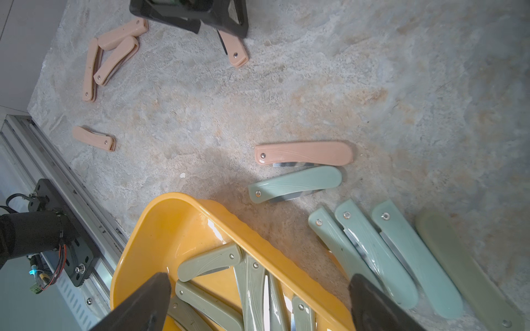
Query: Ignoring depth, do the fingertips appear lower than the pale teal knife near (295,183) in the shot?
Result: Yes.
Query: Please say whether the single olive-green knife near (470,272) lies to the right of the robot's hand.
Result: Yes.
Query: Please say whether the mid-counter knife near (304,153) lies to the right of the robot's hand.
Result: Yes.
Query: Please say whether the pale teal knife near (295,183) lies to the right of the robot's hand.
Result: Yes.
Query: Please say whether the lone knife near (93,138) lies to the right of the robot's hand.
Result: No.
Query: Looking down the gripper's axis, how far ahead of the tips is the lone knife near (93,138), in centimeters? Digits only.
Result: 24.2
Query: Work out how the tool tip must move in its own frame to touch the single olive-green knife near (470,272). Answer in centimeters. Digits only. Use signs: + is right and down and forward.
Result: [16.8, 4.3, 3.8]
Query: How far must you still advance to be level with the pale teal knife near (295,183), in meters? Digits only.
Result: 0.109
